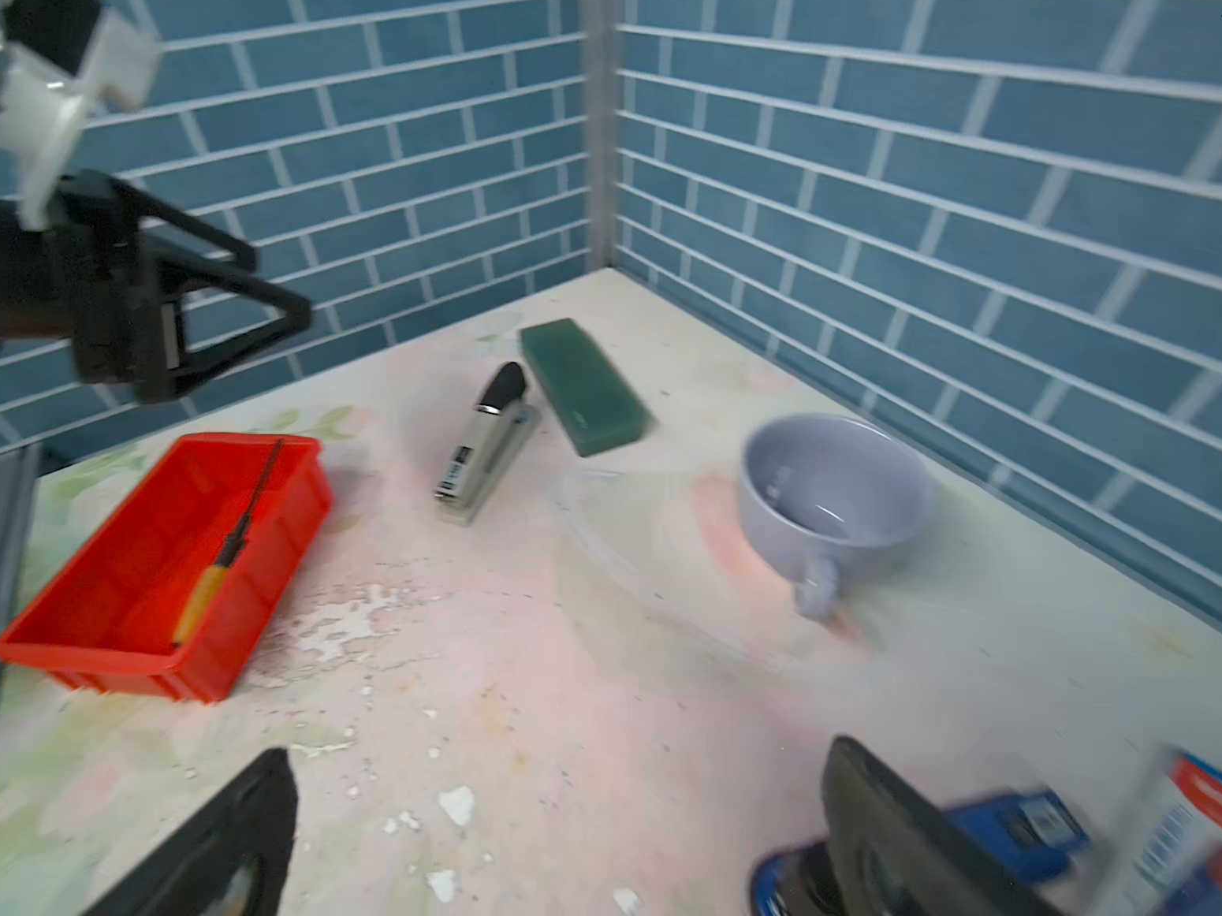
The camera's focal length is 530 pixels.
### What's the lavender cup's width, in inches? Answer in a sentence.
The span of the lavender cup from edge to edge is 5.1 inches.

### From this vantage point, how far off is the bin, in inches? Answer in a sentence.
From the lens, the bin is about 15.7 inches away.

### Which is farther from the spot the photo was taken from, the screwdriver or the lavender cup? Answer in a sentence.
Checking the screwdriver against the lavender cup, the farther from the camera turns out to be the screwdriver.

